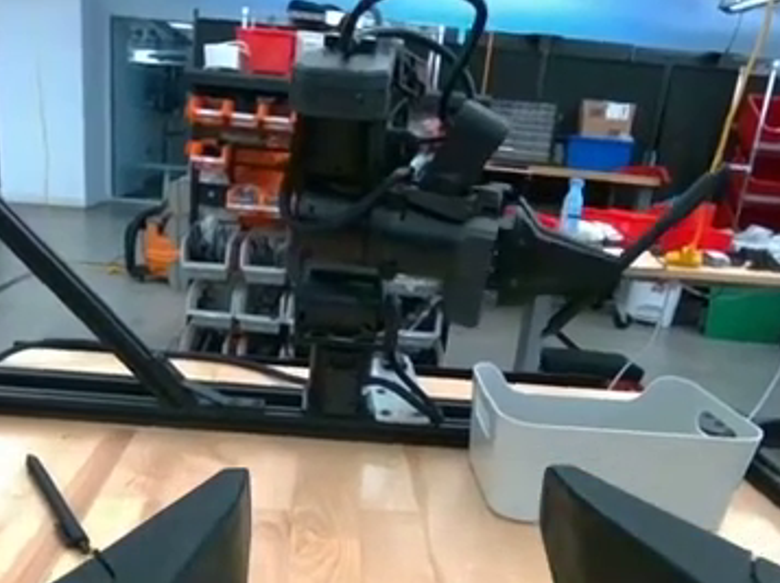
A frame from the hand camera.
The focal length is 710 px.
* **forward reach from the gripper tips to the bin seen at (619, 439):** 34.7 centimetres
* **the bin seen at (619, 439) left-right relation to gripper:** right
